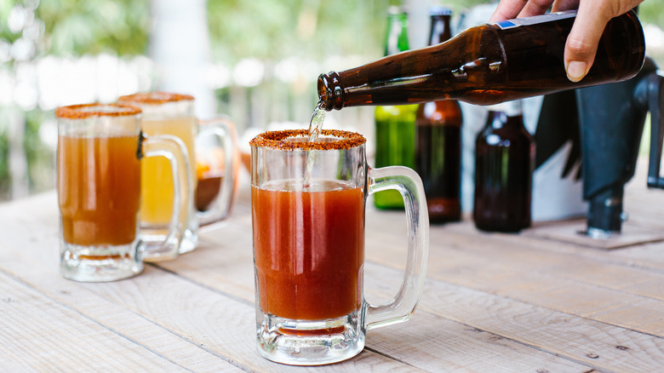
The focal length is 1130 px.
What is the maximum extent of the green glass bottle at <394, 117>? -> 0.223 meters
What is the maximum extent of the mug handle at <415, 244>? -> 0.104 meters
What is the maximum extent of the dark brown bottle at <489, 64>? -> 0.237 meters
